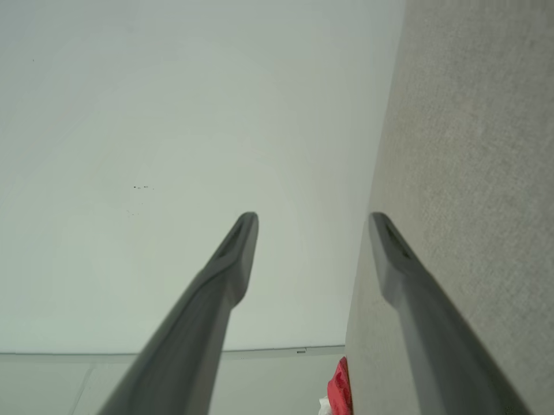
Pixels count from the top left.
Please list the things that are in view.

Two gripper fingers, a pale smooth panel, a grey speckled surface, and a red item.

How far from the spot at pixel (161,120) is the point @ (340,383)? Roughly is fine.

About 28 inches.

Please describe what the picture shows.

The picture shows two grey gripper fingers in front of a large pale panel and a speckled grey surface, with a red item partly visible near the bottom edge.

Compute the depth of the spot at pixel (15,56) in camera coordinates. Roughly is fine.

About 22 inches.

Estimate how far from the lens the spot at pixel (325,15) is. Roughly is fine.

About 20 inches.

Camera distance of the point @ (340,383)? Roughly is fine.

About 24 inches.

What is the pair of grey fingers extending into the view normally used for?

They are normally used for grasping and holding objects.

